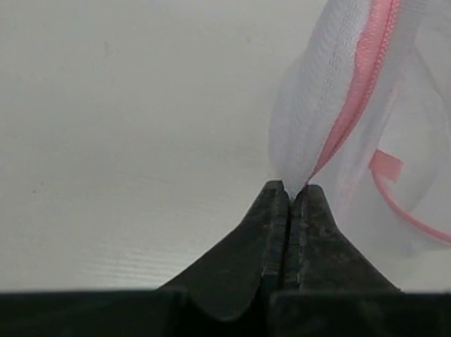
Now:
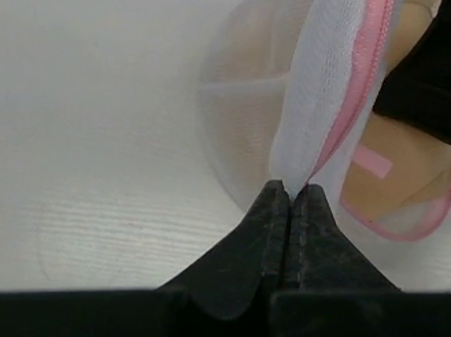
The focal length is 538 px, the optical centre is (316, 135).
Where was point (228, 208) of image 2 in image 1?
hidden
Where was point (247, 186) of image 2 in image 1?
hidden
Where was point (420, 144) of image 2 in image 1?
moved
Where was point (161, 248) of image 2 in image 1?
hidden
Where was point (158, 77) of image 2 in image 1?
[220, 136]
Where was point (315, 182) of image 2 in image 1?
on the gripper
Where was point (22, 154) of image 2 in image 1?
[101, 207]
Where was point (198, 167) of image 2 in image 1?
hidden
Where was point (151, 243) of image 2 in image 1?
hidden
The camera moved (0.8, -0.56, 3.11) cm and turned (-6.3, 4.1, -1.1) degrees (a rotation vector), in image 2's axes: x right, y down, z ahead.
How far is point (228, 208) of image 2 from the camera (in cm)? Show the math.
In image 1: hidden, so can't triangulate
Estimated depth ≈ 36.4 cm
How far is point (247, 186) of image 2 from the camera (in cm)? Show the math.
In image 1: hidden, so can't triangulate
Estimated depth ≈ 36.5 cm
